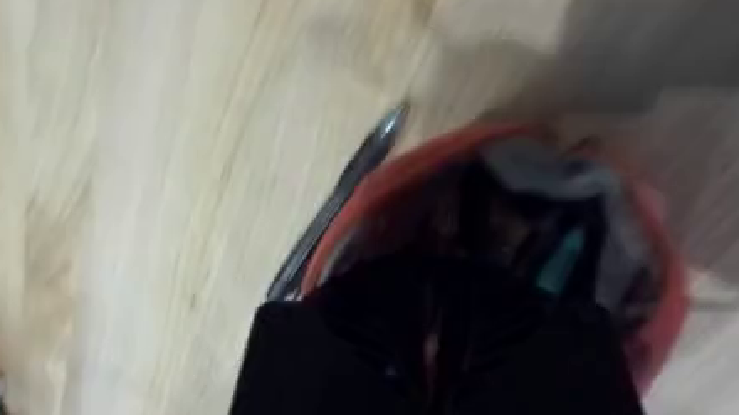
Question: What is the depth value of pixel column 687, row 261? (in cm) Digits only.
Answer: 21.9

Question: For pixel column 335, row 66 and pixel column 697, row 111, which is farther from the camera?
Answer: pixel column 335, row 66

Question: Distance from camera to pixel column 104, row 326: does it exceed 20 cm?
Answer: Yep.

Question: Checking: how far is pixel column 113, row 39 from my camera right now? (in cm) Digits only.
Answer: 30.6

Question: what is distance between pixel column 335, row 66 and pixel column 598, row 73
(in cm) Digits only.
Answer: 10.5

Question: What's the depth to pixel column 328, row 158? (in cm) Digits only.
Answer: 27.8

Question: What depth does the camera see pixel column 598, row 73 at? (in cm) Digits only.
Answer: 20.4

